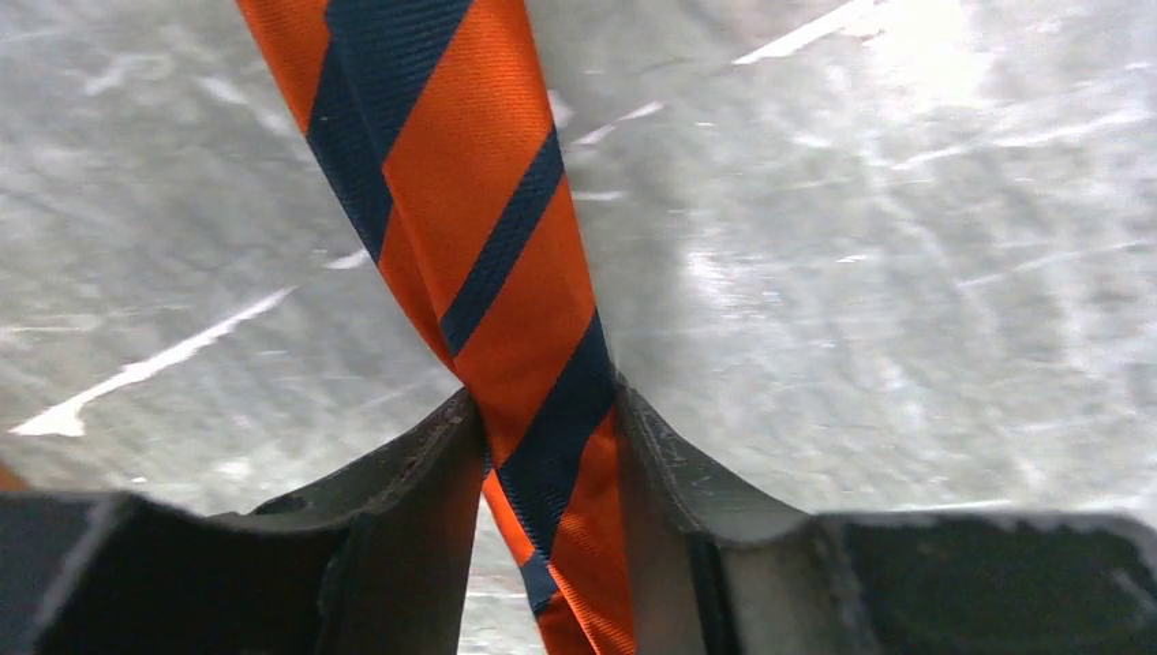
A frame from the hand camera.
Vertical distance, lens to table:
4.9 in
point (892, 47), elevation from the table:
0.0 in
